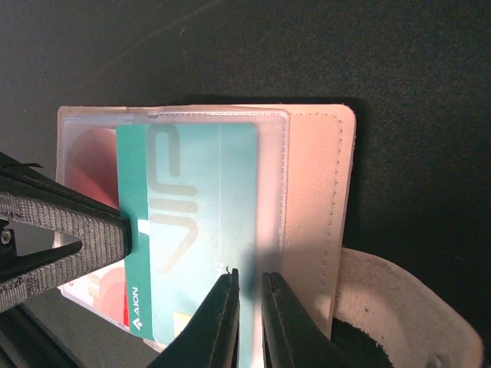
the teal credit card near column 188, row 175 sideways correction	22 millimeters to the left
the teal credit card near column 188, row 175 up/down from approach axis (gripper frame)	29 millimeters up
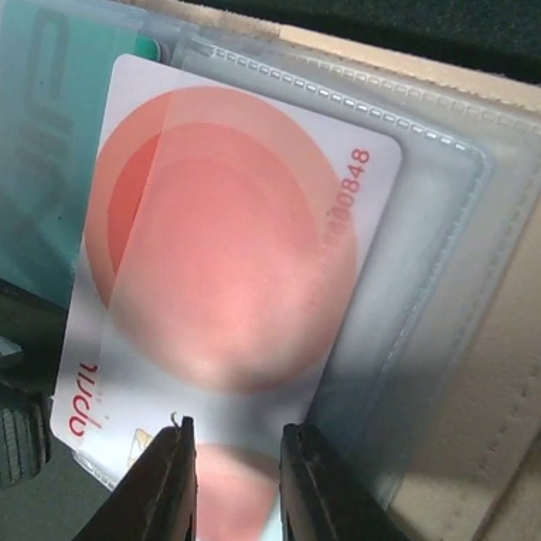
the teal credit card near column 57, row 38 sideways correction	41 millimeters to the left
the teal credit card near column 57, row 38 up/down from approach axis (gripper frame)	62 millimeters up
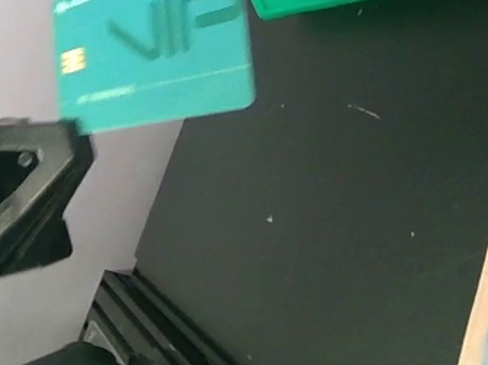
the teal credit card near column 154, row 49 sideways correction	27 millimeters to the left
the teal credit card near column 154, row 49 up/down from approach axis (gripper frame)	6 millimeters up
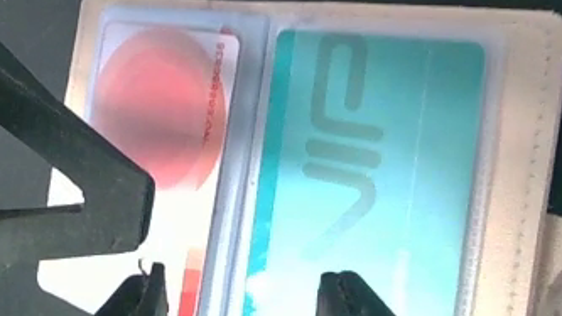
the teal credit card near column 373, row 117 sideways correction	31 millimeters to the right
